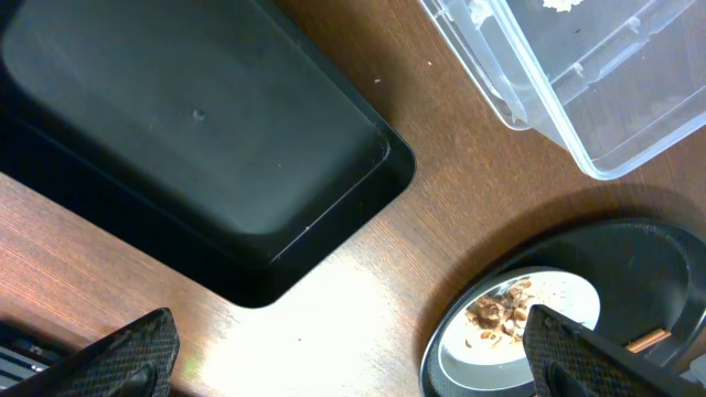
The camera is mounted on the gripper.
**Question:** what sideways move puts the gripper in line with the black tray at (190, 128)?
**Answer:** 12.1 cm left, approximately.

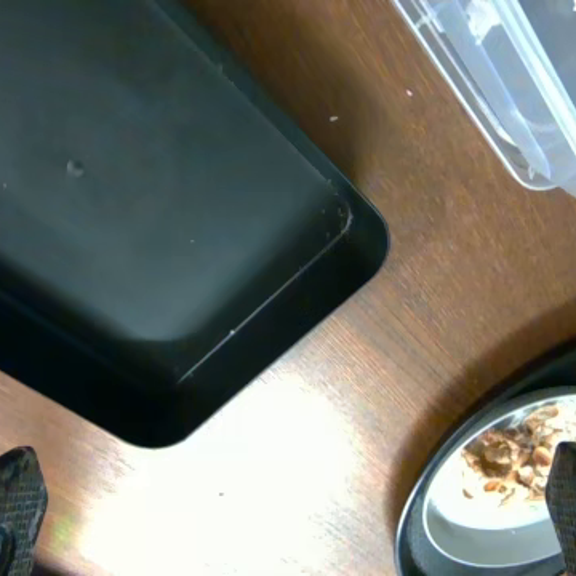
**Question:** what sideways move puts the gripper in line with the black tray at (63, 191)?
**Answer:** 11.7 cm left, approximately.

